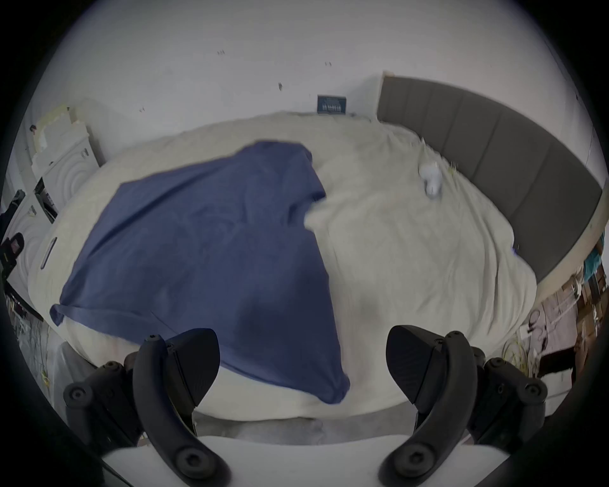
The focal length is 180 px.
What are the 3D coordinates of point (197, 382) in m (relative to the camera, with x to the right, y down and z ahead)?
(-0.050, 0.065, 0.058)

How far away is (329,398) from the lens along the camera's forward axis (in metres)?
0.123

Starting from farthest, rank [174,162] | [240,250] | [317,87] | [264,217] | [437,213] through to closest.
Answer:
1. [317,87]
2. [174,162]
3. [437,213]
4. [264,217]
5. [240,250]

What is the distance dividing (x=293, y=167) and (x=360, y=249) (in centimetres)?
20.5

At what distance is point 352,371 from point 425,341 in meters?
0.128

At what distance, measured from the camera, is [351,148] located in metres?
0.445

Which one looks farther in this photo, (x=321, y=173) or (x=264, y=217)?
(x=321, y=173)

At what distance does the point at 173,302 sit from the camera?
0.182 m

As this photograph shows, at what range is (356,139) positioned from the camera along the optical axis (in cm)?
49.9

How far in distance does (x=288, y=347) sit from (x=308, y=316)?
0.037 metres

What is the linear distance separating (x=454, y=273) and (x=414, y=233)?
0.096 m

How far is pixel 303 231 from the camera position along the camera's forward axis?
246 mm

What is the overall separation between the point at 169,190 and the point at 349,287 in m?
0.405

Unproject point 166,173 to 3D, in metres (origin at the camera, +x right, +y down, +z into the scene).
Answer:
(-0.382, -0.195, 0.376)

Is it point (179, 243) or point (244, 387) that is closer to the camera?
point (244, 387)

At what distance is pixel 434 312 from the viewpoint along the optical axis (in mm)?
186

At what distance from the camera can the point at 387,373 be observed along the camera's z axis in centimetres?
14.9

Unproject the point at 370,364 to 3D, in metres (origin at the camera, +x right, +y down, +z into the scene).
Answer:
(0.071, 0.129, 0.156)

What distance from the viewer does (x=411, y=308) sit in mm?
193

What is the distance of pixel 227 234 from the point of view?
0.244 m

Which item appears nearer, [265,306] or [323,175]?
[265,306]

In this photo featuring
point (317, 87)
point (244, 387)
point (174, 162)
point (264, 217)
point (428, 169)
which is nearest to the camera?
point (244, 387)

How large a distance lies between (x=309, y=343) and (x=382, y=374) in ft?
0.298
